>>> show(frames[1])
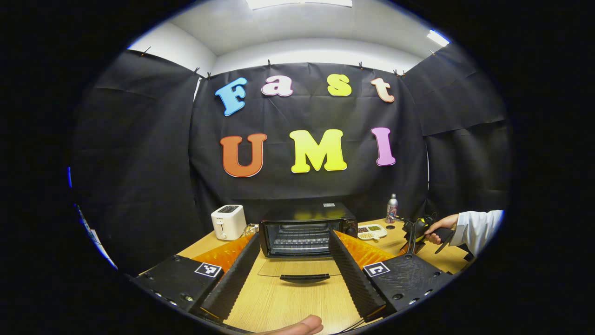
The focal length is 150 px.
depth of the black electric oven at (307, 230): 59.8 centimeters
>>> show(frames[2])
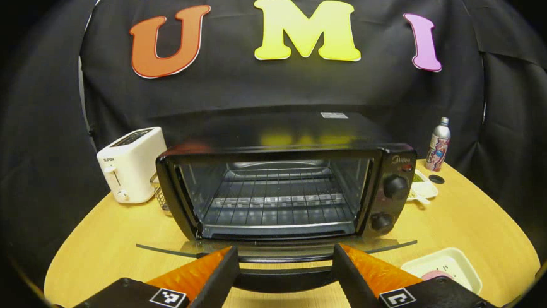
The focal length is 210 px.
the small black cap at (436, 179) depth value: 39.6 centimeters
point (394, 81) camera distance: 52.9 centimeters
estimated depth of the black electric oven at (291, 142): 22.1 centimeters
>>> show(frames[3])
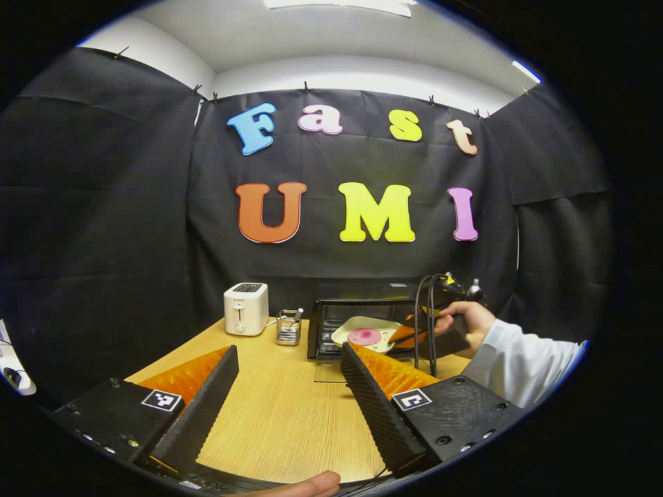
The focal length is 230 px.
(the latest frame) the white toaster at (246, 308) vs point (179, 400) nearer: point (179, 400)
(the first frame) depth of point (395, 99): 79.4 centimeters
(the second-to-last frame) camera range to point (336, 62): 52.3 centimeters
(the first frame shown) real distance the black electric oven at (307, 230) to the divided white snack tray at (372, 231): 29.3 centimeters
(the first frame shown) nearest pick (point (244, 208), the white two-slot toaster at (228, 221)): the white two-slot toaster at (228, 221)
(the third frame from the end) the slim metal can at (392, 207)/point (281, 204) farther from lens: point (281, 204)
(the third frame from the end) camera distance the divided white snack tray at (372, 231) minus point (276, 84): -32.2 centimeters
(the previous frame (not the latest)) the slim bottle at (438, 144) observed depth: 40.8 centimeters
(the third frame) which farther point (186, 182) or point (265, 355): point (186, 182)
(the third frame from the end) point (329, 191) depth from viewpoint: 81.9 centimeters
